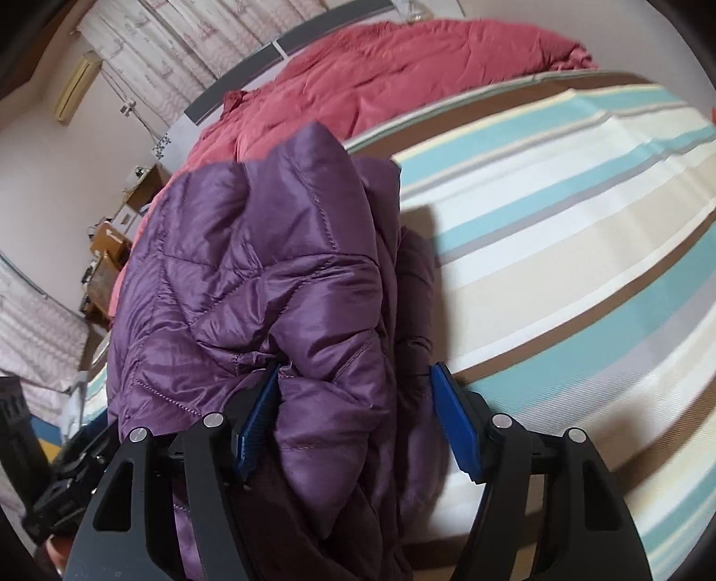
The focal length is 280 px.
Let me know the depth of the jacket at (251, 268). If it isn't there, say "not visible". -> 11.7 centimeters
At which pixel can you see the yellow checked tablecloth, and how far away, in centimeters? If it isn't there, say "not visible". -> not visible
